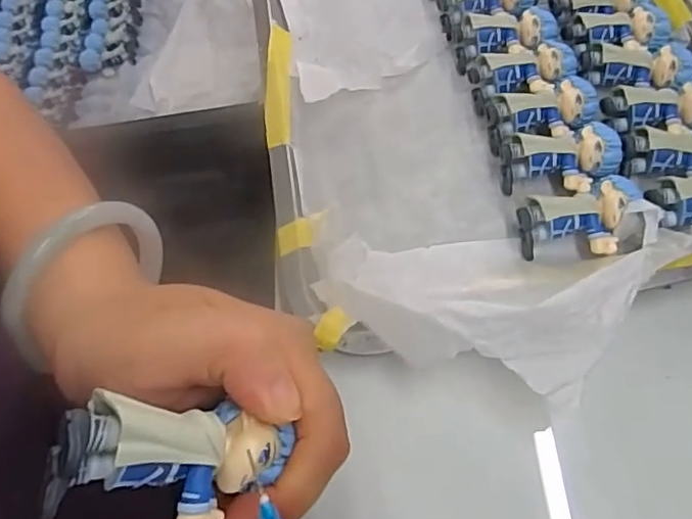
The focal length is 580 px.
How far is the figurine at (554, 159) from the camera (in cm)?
30.5
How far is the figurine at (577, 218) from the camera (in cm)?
28.3
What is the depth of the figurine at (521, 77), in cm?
33.6
